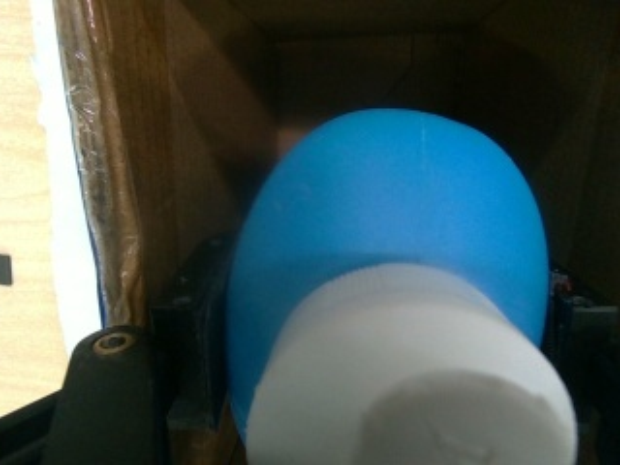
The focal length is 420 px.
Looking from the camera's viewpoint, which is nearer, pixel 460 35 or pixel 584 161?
pixel 584 161

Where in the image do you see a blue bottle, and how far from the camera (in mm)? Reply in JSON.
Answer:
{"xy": [394, 204], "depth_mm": 69}

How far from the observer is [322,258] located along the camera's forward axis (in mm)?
69

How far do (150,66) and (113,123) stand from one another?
0.58 inches

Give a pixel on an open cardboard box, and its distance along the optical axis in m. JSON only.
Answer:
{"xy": [169, 146], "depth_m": 0.077}

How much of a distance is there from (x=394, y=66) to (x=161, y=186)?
0.175m

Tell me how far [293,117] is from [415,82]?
0.066 metres

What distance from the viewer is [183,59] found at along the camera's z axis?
0.081 metres

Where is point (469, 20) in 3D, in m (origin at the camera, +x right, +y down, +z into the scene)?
(0.069, -0.091, 0.179)

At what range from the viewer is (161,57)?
7.2 centimetres

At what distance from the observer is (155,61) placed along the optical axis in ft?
0.229

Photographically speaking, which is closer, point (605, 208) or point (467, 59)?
point (605, 208)

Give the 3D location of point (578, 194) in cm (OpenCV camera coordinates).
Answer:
(5.5, -0.8, 8.4)

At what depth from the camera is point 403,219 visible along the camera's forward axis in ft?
0.224

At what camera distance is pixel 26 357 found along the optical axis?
299 mm

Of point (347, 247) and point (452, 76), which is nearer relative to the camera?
point (347, 247)

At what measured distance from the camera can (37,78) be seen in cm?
24.7

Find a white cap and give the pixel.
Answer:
[413, 386]

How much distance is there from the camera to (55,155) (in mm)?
252
